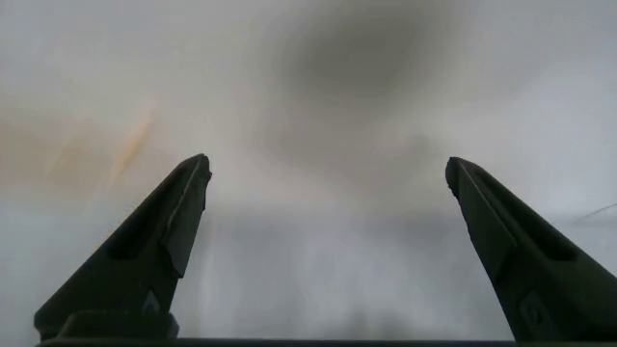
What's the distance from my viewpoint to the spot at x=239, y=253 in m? About 0.858 m
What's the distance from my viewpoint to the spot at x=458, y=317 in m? About 0.588 m
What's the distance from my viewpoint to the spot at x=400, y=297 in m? About 0.645 m
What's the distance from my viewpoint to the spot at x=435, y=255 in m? About 0.628 m
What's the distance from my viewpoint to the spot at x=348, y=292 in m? About 0.699 m
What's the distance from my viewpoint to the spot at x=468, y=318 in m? About 0.580 m
